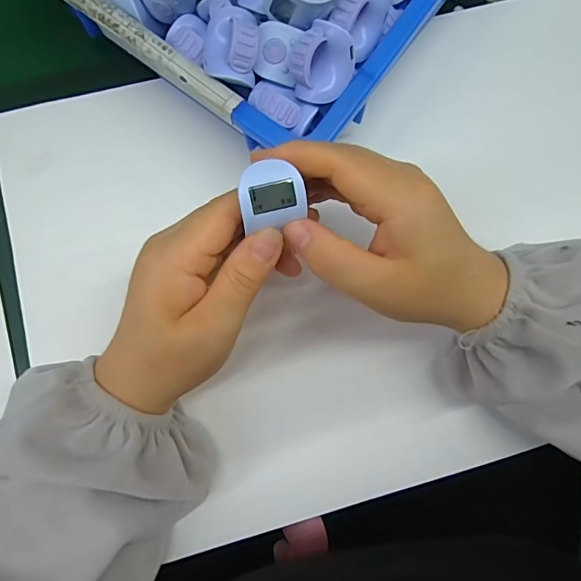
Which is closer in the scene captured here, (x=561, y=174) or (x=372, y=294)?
(x=372, y=294)

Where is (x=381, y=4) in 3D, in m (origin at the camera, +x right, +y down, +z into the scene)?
(0.052, -0.164, 0.247)

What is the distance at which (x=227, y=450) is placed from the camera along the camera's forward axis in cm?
28.3

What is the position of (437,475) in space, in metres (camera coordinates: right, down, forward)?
(0.089, 0.112, 0.282)

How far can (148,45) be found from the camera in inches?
9.94

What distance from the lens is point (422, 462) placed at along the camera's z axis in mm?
285

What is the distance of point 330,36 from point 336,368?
0.650 feet

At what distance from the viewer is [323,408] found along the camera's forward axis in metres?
0.30

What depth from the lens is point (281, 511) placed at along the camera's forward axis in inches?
11.23

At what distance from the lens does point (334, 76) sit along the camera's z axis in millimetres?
245

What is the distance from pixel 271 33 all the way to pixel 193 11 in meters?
0.06

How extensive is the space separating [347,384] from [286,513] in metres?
0.09

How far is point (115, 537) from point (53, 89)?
2.11 meters

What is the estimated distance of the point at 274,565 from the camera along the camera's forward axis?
1.156ft

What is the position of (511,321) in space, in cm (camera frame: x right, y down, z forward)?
(10.7, 1.4, 21.9)

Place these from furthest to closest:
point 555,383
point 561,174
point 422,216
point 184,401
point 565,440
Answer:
point 561,174 → point 184,401 → point 565,440 → point 555,383 → point 422,216

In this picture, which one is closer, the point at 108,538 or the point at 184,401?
the point at 108,538

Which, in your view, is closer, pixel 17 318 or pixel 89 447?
pixel 89 447

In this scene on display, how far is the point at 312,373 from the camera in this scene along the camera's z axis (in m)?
0.30

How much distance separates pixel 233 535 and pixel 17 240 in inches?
9.16

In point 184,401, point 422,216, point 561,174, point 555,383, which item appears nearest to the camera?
point 422,216

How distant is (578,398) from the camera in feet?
0.77

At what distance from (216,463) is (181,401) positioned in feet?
0.14
